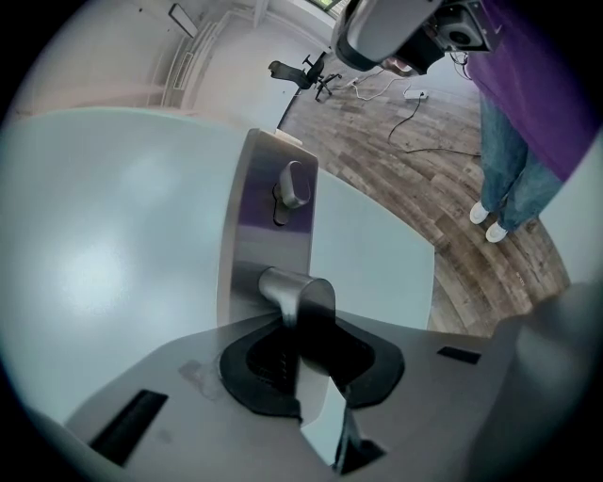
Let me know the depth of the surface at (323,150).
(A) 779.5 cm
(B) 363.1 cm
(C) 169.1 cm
C
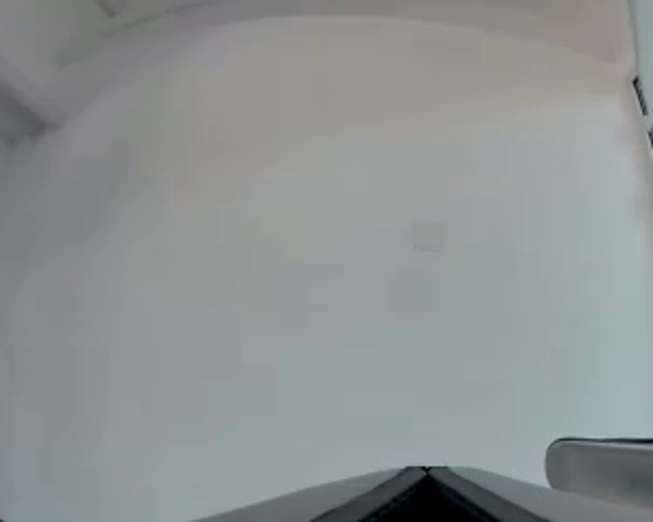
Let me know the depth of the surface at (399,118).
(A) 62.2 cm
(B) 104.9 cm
B
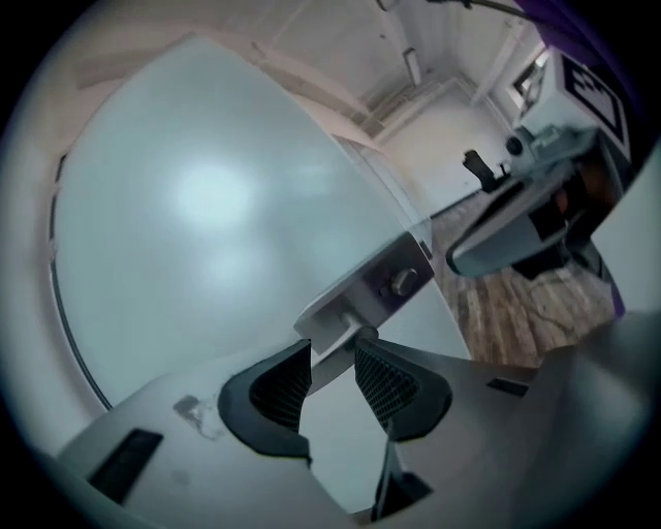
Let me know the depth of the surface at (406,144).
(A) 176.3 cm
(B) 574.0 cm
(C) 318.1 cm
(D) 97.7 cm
C
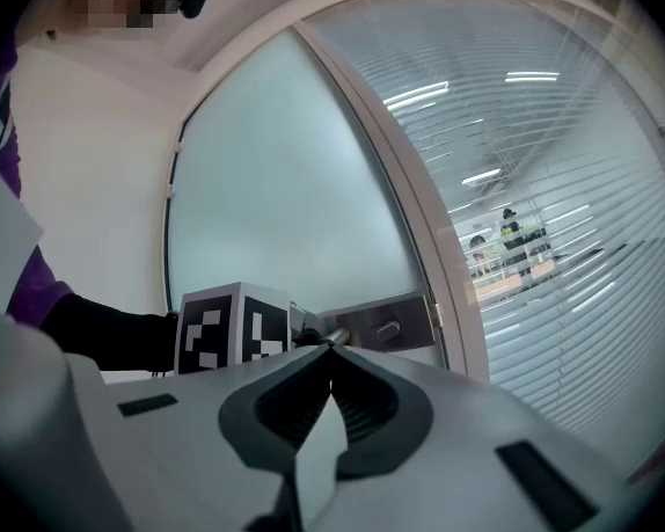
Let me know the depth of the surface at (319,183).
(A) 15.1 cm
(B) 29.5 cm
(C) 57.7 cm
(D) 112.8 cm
B
